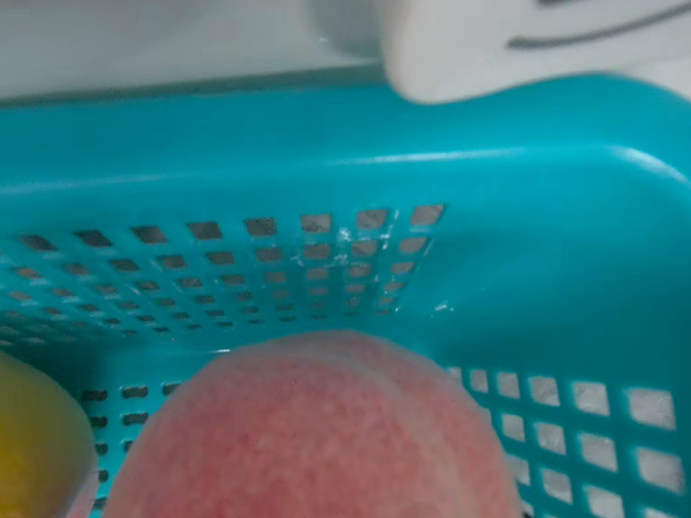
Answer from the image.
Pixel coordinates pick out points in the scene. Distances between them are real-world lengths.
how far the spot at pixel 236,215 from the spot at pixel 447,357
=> approx. 9.9 cm
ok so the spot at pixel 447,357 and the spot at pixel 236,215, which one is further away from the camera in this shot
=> the spot at pixel 447,357
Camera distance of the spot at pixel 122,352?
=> approx. 15.4 cm
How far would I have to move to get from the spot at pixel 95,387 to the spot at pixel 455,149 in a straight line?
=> approx. 14.9 cm
